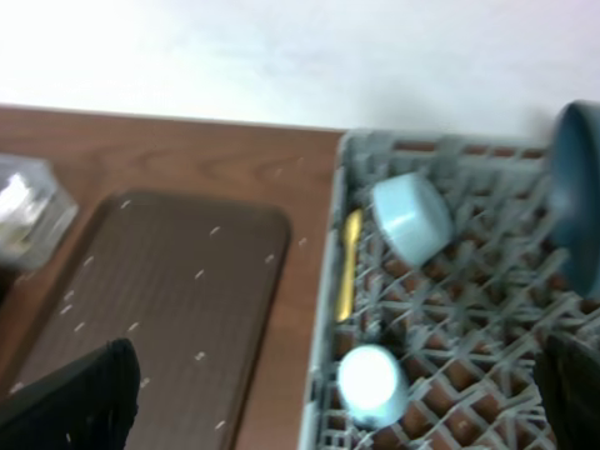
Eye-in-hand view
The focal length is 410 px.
1. How far does pixel (396,310) lie from the point of view of this shot? Answer in cm.
50.4
2. I'd like to know which is nearer the camera: pixel (101,79) or pixel (275,376).
pixel (275,376)
3. Depth to pixel (550,378), please. Answer in cm.
8.6
4. Please tell me the depth of pixel (374,128) as seen from the camera. Answer in cm.
67.0
5. Identify whichever of pixel (370,388) and pixel (273,40) lies farther from the camera.
pixel (273,40)
6. I'd like to know the distance between pixel (396,310) and pixel (374,128). Answer in cm.
31.6
